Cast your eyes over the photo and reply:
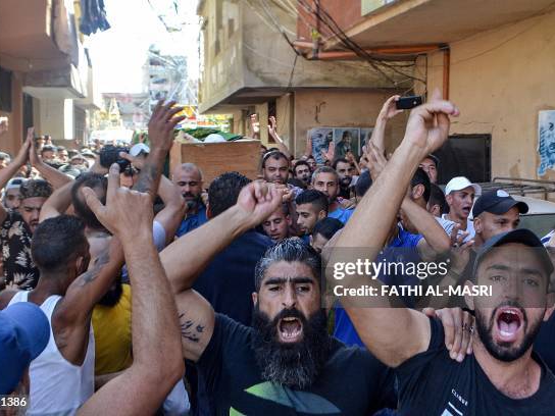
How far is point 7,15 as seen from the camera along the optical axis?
14.4 m

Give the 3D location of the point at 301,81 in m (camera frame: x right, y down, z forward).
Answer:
(0.60, -3.16, 17.08)

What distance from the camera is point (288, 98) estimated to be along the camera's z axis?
60.6 feet

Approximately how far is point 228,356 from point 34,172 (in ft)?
25.2

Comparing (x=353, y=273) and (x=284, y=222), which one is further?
(x=284, y=222)

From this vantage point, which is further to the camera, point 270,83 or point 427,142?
point 270,83

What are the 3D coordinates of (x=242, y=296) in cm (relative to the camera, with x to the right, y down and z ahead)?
(-19, 47, 365)

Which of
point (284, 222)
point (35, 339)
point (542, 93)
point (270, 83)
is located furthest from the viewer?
point (270, 83)

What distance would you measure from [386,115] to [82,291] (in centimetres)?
147

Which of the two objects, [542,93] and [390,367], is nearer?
[390,367]

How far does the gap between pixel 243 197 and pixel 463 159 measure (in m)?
9.37

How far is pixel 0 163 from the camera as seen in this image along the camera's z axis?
333 inches

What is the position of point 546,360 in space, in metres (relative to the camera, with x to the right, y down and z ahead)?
(1.10, 0.62, 2.81)

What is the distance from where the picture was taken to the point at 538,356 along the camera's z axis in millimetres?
2297

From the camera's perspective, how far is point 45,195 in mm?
5200

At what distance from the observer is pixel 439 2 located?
9.26m

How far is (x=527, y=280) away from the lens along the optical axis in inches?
90.9

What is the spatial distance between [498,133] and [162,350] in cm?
1045

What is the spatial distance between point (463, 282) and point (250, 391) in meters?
0.92

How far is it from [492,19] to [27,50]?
11.0m

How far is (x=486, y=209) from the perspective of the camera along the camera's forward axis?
458 cm

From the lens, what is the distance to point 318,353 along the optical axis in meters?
2.64

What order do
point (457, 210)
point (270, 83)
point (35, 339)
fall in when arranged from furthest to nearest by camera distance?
point (270, 83) → point (457, 210) → point (35, 339)
